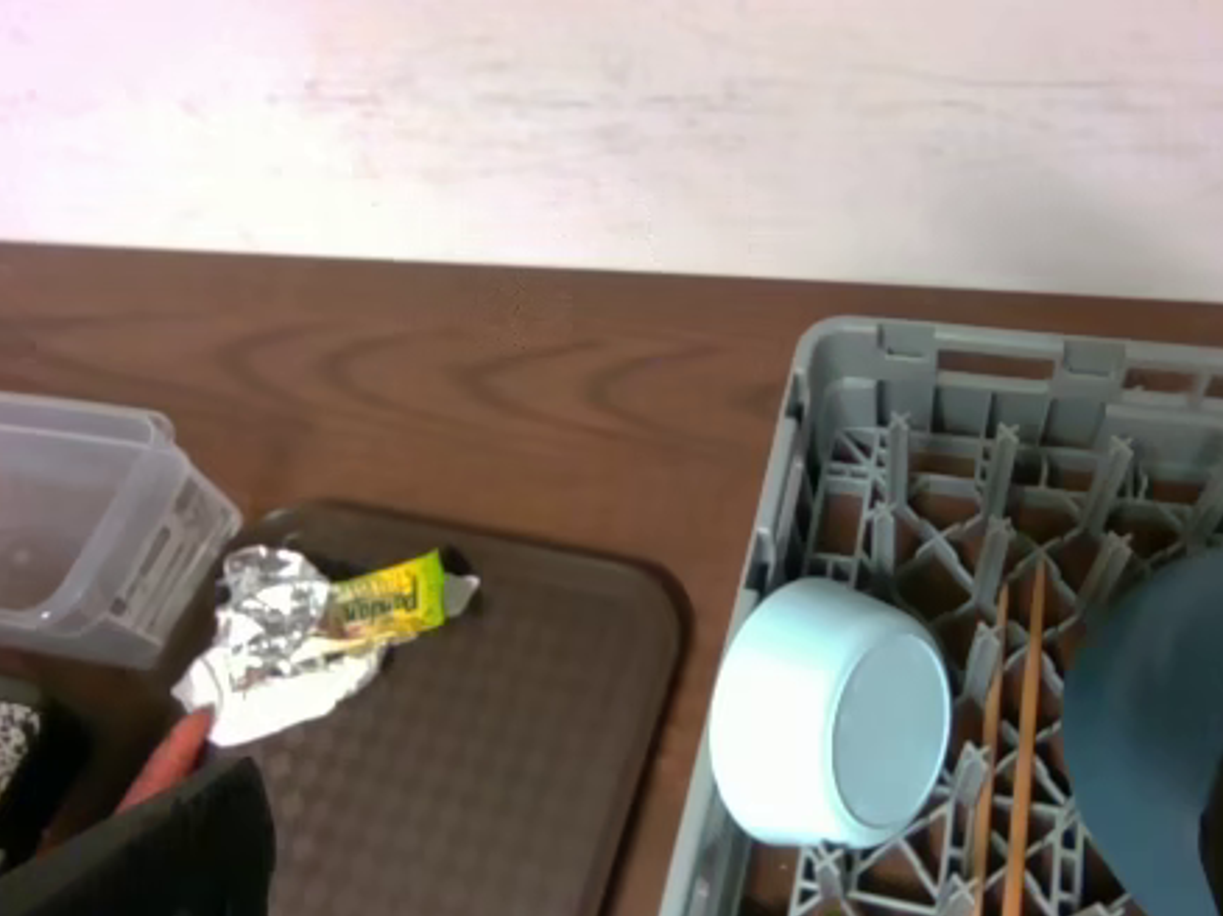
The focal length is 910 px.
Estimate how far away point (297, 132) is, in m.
0.608
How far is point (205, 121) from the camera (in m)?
0.614
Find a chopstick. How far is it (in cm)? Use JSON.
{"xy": [989, 710], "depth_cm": 44.6}
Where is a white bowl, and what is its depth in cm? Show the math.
Location: (827, 716)
Edges: (830, 582), (830, 839)
Size in pixels = 839 - 582 = 257 px
True size ≈ 10.4 cm
Depth = focal length × true size / size in pixels = 910 × 10.4 / 257 = 36.8 cm
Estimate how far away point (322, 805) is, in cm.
48.3
